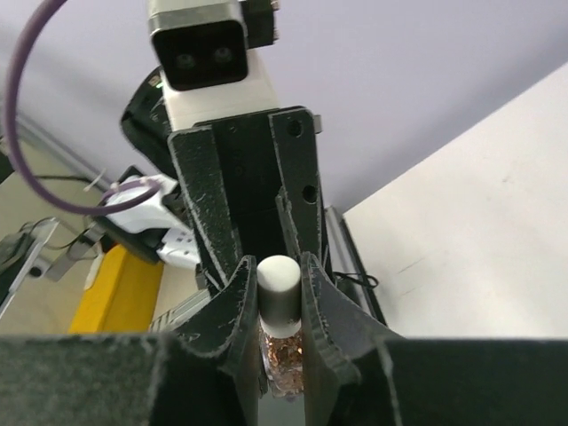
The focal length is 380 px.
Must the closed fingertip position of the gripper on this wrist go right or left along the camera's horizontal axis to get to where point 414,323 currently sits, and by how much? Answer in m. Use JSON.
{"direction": "right", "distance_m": 0.178}

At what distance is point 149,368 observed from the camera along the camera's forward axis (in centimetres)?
3.2

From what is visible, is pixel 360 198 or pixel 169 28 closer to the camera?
pixel 169 28

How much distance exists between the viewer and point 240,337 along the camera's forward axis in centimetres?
7.3

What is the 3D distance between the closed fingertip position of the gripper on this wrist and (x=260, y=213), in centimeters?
6.2

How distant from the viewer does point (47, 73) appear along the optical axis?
60.4 centimetres

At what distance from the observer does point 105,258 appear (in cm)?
301.0

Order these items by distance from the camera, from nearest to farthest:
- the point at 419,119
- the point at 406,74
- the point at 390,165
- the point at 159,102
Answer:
the point at 159,102 → the point at 406,74 → the point at 419,119 → the point at 390,165

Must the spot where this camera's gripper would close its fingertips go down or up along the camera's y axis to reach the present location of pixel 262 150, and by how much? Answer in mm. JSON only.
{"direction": "up", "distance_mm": 51}

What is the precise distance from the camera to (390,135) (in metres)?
0.74

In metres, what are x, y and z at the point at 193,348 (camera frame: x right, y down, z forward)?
(-0.016, 0.024, 0.067)

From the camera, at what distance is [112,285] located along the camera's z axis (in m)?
2.56

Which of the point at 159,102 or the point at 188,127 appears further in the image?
the point at 159,102

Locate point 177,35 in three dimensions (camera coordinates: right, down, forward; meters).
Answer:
(-0.047, -0.079, 0.169)

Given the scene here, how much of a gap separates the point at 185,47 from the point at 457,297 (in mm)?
466

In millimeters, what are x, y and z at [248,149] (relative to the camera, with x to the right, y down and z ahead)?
(-18, -33, 198)

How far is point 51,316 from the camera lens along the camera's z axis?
248.8cm

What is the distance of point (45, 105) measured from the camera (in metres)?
0.63

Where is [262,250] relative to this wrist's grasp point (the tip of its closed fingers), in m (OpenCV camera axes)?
(-0.011, 0.002, 0.062)

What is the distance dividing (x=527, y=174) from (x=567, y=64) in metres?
0.25

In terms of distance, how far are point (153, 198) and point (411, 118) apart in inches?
20.80

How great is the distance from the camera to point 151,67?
0.61 meters

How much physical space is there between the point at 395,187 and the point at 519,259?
27.8cm

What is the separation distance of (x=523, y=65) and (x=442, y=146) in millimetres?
193

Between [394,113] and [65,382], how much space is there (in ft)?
2.45

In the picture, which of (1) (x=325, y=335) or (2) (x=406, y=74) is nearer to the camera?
(1) (x=325, y=335)

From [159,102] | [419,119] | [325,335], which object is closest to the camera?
[325,335]
